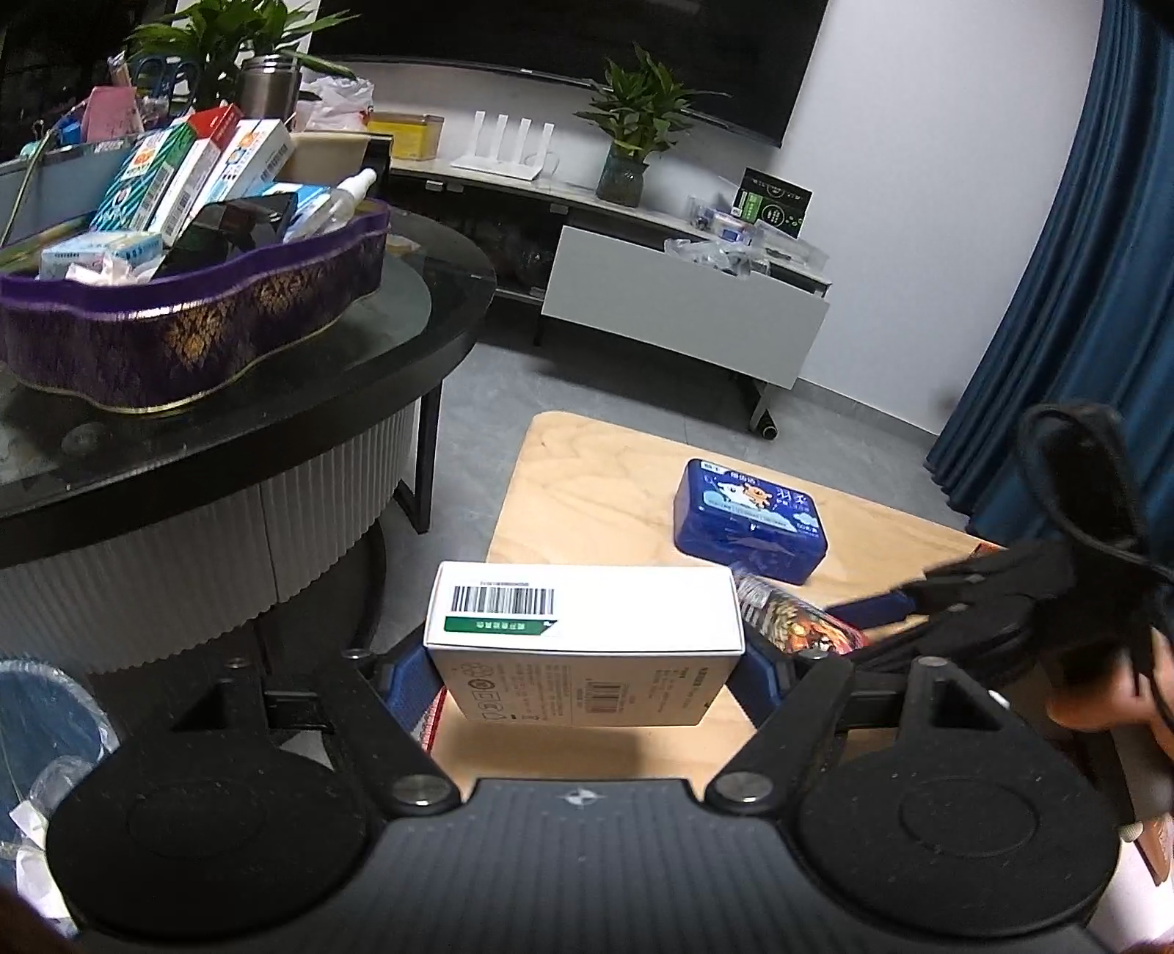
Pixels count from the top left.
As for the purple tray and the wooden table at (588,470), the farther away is the wooden table.
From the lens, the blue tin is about 0.296 m away.
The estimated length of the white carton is 0.073 m.
